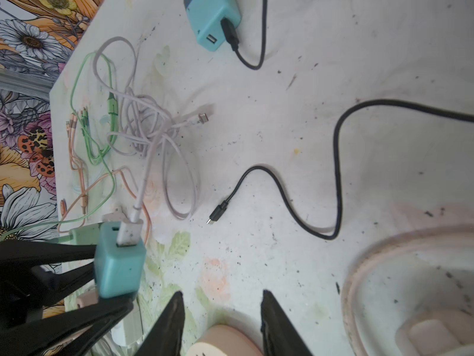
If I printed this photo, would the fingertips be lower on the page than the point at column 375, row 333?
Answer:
No.
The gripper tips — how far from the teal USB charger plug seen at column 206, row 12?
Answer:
~20.7 centimeters.
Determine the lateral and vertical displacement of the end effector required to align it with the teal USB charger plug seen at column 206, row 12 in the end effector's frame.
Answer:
Left: 1.0 centimeters / up: 13.6 centimeters.
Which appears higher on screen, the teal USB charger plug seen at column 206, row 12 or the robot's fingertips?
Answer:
The teal USB charger plug seen at column 206, row 12.
